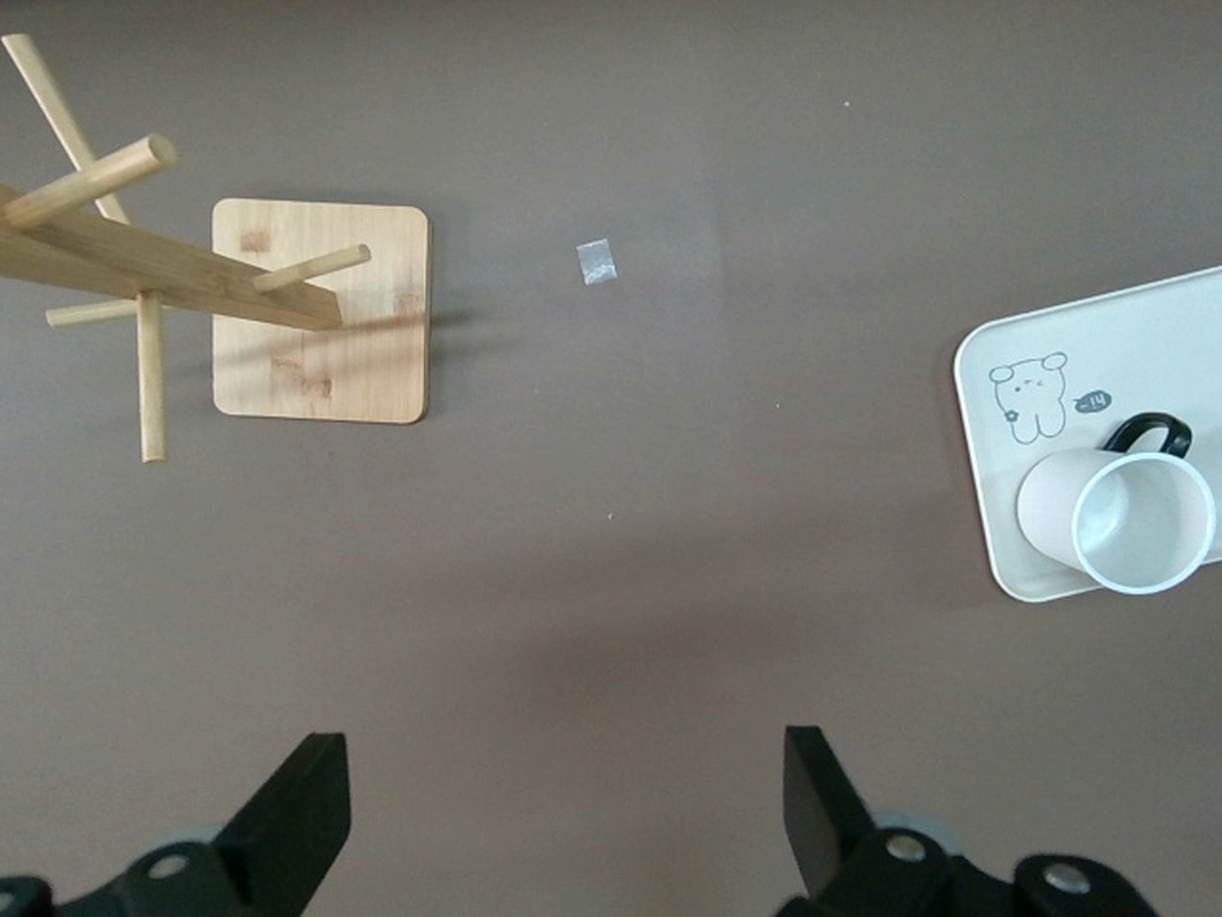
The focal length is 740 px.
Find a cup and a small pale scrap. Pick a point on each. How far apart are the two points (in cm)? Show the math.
Cup: at (1137, 522), depth ≈ 56.3 cm
Small pale scrap: at (596, 264), depth ≈ 55.1 cm
Difference across the image ≈ 45.7 cm
Depth difference = 56.3 - 55.1 = 1.2 cm
Distance = √(difference across the image² + depth difference²) = √(45.7² + 1.2²) = 45.7 cm
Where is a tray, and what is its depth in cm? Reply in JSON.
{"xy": [1012, 383], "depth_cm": 55.7}
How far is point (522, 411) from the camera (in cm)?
56.2
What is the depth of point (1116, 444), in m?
0.551
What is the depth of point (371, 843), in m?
0.593
